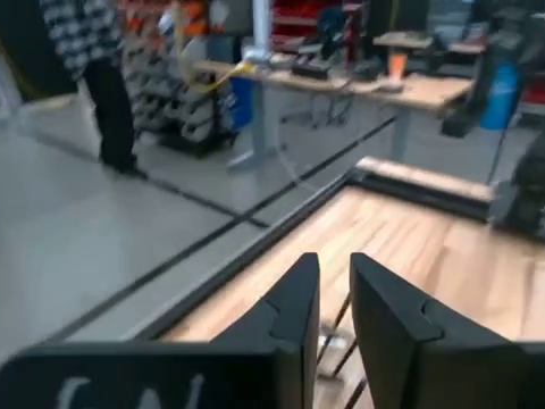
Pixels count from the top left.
### Which is the closer of the two, the spot at column 369, row 50 or the spot at column 450, row 157?
the spot at column 450, row 157

### In this image, is the spot at column 70, row 119 over 2m away from the camera? Answer yes or no.
yes

### Is it the spot at column 355, row 206 or the spot at column 355, row 96 that's farther from the camera?
the spot at column 355, row 96

### The spot at column 73, row 259 further away than the spot at column 3, row 152? Answer yes or no.
no

### how far between the spot at column 369, row 50 and the spot at column 355, row 96
In m, please.
2.75m

